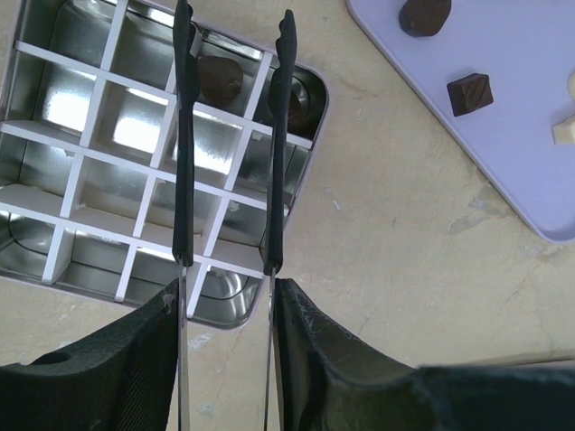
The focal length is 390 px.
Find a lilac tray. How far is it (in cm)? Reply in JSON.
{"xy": [518, 41], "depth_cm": 30.0}
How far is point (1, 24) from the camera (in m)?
0.25
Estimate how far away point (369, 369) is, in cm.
7.0
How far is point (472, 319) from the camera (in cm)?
36.1
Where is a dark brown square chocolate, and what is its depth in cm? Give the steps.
Location: (470, 95)
Endpoints: (465, 77), (476, 110)
Apparent span = √((476 − 465)² + (110 − 77)²) = 35 px
Physical span ≈ 2.6 cm
Depth = focal length × physical span / apparent span = 390 × 2.6 / 35 = 29.0 cm
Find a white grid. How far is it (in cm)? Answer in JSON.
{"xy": [18, 199], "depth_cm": 23.8}
